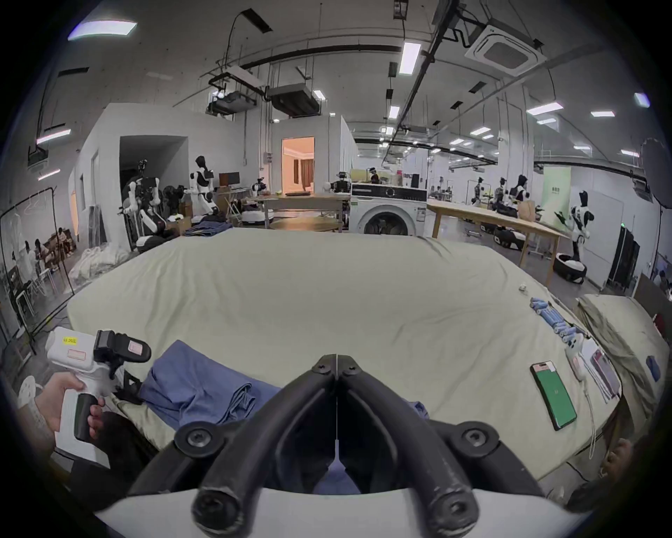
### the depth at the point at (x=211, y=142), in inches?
~157.4 in

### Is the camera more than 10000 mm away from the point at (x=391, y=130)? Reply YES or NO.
NO

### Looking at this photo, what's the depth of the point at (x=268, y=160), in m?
~5.674 m

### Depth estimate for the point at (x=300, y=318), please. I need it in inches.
~16.5 in

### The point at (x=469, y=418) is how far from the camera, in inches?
~7.7 in

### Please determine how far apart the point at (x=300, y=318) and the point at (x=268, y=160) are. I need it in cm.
~675.9 cm

